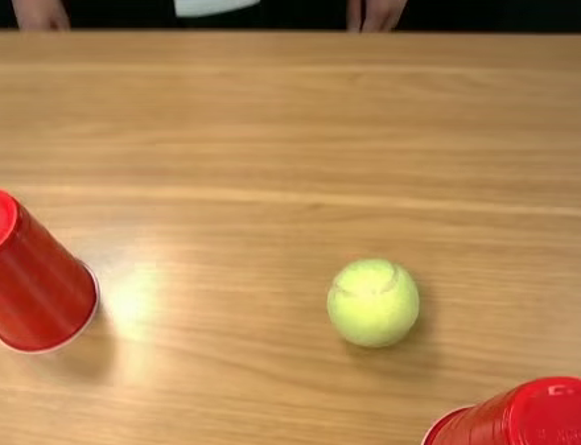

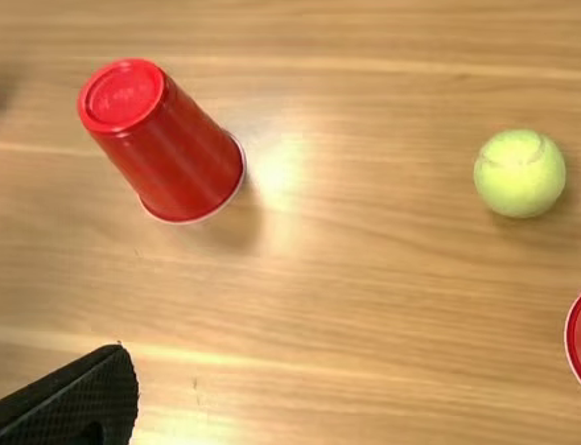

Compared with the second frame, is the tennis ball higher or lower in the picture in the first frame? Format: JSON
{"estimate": "lower"}

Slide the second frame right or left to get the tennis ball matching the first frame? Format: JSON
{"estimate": "left"}

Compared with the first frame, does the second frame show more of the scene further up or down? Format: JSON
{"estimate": "down"}

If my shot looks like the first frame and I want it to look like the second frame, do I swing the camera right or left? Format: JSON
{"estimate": "left"}

